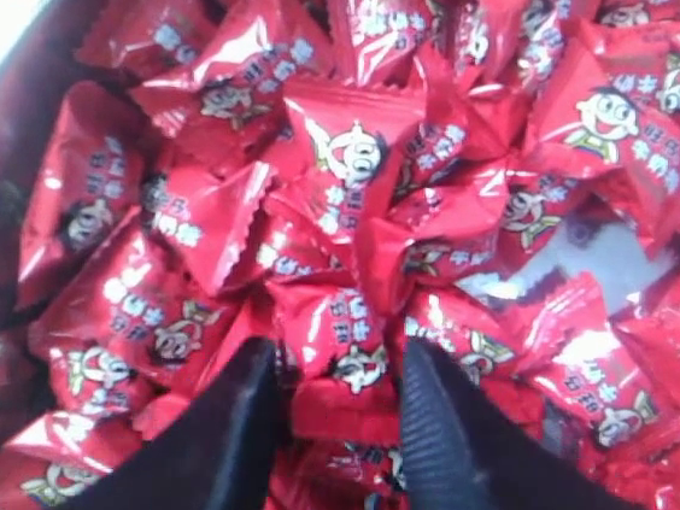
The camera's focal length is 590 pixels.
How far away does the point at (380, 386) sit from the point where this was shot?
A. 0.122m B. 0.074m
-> A
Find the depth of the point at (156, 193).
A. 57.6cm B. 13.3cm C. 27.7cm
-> B
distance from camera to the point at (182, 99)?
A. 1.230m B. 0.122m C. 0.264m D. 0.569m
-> B
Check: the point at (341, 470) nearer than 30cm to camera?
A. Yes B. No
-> A
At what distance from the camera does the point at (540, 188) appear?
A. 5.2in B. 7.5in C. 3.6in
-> A
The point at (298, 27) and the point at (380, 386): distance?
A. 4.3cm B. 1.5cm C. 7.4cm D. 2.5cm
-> C
